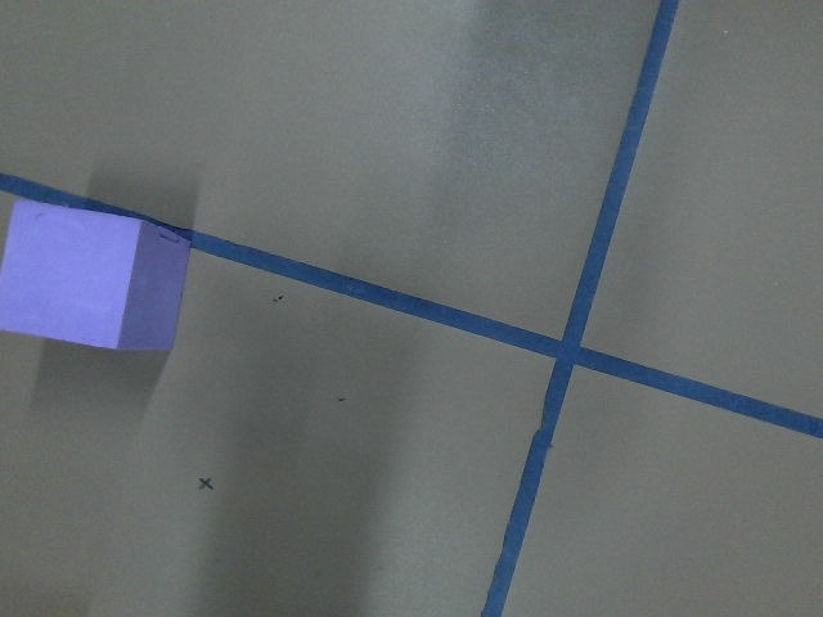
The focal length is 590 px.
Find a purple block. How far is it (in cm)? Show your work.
Location: (95, 279)
Edges: (81, 342), (103, 214)
Size in pixels = √((103 − 81)² + (342 − 214)²) = 130 px
Physical size ≈ 5.9 cm
Depth = focal length × physical size ÷ size in pixels = 590 × 5.9 ÷ 130 = 26.8 cm
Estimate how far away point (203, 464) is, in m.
0.322
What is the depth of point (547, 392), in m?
0.325
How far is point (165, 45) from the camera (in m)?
0.337
